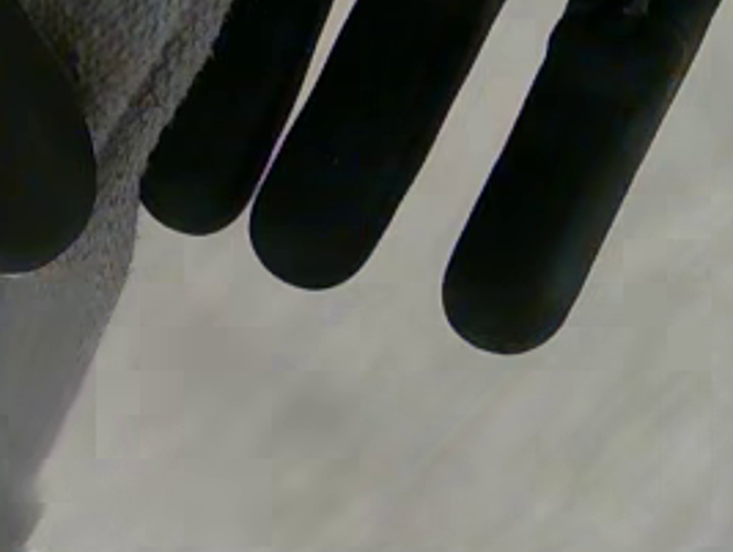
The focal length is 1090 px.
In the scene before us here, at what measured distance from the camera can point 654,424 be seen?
1.821 feet

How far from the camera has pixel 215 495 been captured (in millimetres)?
549

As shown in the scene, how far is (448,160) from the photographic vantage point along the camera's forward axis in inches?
21.47

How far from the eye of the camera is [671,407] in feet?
1.820

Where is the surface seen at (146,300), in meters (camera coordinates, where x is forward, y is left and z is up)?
(0.544, 0.112, -0.012)

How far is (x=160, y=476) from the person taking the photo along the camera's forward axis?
0.548 m

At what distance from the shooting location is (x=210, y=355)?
1.790 ft

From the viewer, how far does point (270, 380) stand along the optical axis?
1.796ft

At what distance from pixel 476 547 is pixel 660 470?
0.096 meters

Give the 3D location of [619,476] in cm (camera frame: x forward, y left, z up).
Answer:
(55.6, -12.1, -9.9)

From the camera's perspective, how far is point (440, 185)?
54.6cm

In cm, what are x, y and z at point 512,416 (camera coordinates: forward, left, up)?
(55.2, -7.0, -6.9)

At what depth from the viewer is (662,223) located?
55.0 cm

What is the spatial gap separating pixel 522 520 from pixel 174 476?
0.577ft
